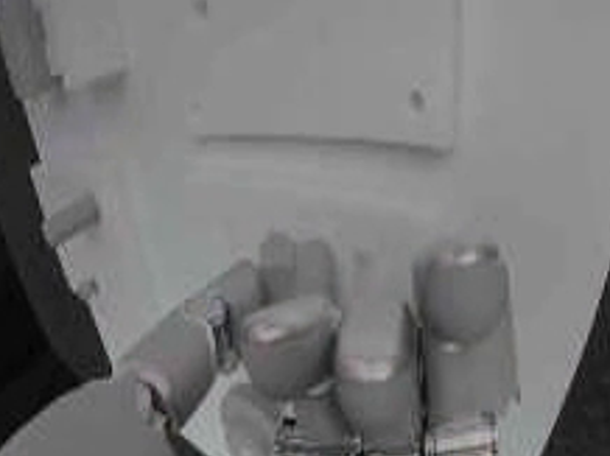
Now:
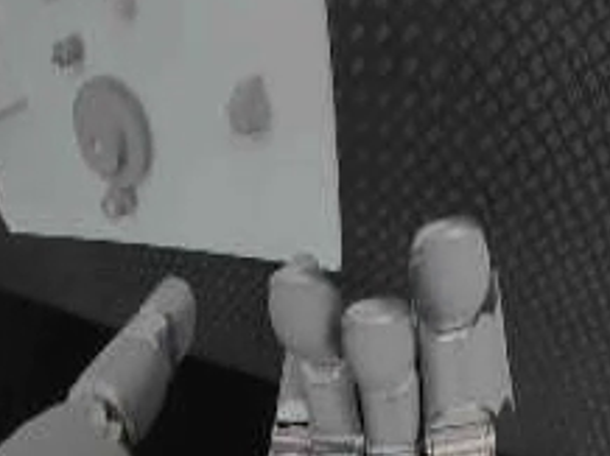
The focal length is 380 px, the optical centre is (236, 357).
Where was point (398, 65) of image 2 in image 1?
out of view
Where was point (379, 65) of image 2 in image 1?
out of view
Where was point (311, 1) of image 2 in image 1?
out of view
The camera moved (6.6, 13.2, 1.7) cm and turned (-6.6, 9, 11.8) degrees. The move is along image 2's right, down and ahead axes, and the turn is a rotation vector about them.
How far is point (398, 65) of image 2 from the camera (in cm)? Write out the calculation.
Same point in image 1: out of view, so can't triangulate
Depth ≈ 13.6 cm
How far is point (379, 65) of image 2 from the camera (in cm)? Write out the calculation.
Same point in image 1: out of view, so can't triangulate
Depth ≈ 14.0 cm
